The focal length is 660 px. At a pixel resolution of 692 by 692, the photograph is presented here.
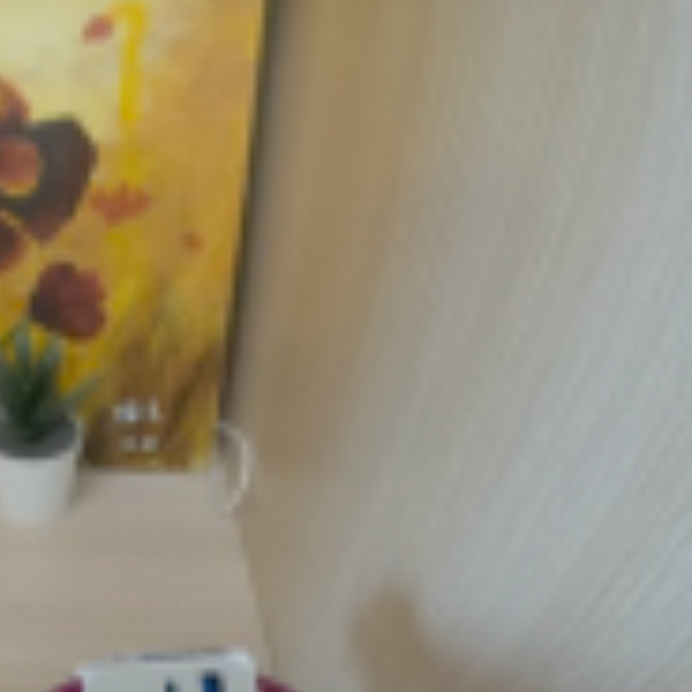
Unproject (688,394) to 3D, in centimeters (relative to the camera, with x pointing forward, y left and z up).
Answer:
(12.4, -7.4, -0.8)

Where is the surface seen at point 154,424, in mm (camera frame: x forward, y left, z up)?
(420, 126, -52)

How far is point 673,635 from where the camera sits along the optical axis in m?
0.116

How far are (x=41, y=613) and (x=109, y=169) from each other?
0.258m

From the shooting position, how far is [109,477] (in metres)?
0.419

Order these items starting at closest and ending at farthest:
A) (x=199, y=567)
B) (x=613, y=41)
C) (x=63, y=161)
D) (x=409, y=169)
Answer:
(x=613, y=41)
(x=409, y=169)
(x=63, y=161)
(x=199, y=567)

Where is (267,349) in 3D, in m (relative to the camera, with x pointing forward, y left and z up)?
(0.384, 0.046, -0.002)

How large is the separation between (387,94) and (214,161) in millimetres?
158

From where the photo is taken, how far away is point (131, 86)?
346 mm

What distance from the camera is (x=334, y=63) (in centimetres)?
29.9

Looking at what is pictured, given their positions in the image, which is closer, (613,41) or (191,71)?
(613,41)

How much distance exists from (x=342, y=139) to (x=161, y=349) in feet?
0.617

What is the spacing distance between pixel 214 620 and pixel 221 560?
4.7 cm

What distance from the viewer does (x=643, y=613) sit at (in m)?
0.126

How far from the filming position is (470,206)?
0.203 meters

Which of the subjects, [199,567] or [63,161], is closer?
[63,161]

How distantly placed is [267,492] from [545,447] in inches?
9.27

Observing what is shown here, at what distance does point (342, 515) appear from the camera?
0.277m

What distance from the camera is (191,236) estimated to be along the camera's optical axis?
15.28 inches

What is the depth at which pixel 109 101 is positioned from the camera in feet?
1.130

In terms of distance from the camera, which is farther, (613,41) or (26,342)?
(26,342)

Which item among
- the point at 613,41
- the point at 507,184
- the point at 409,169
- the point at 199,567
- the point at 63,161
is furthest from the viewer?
the point at 199,567

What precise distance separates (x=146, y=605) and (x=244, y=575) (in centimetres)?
6.6
